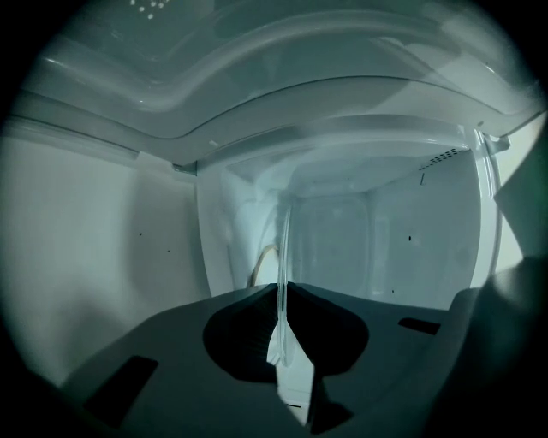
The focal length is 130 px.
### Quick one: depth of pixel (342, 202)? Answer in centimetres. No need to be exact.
Estimated at 26 centimetres.

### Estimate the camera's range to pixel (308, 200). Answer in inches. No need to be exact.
I'd estimate 11 inches.

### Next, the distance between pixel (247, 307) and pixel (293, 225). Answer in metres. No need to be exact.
Best guess: 0.22 metres.

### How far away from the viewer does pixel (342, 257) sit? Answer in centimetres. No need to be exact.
About 26 centimetres.

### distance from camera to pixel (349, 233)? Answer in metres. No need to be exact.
Roughly 0.26 metres from the viewpoint.

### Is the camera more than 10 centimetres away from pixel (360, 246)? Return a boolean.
true

